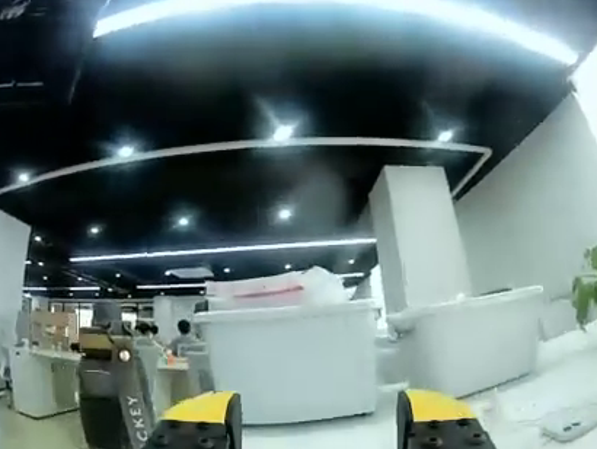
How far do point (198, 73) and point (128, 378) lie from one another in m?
2.634

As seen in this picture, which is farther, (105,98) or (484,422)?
(105,98)

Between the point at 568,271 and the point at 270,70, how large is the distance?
329.3 centimetres

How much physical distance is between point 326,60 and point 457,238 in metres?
2.177

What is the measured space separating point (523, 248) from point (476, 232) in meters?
1.033

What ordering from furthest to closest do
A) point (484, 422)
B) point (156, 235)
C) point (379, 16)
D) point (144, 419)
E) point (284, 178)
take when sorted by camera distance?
1. point (156, 235)
2. point (284, 178)
3. point (379, 16)
4. point (484, 422)
5. point (144, 419)

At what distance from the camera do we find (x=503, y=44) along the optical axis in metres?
1.808

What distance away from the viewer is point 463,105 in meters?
2.576

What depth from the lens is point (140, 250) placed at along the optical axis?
5.084 metres

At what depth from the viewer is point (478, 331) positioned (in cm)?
60.2

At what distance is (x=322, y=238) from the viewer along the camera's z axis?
5162 millimetres

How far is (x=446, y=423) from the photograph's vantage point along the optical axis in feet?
0.221

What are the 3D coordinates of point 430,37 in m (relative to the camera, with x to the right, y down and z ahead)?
(1.000, -1.504, 1.941)

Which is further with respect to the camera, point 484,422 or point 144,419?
point 484,422

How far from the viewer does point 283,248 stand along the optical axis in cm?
533.8

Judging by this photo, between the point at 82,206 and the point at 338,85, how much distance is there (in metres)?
3.960

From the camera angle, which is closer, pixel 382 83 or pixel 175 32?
pixel 175 32

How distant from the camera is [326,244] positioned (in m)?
5.206

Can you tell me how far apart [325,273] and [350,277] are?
5124 mm

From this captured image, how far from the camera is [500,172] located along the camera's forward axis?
10.564ft

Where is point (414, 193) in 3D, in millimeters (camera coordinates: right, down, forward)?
(1229, -347, 3114)

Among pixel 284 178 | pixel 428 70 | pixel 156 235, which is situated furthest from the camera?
pixel 156 235

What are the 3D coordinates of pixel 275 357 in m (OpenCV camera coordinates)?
(-0.052, 0.288, 0.624)
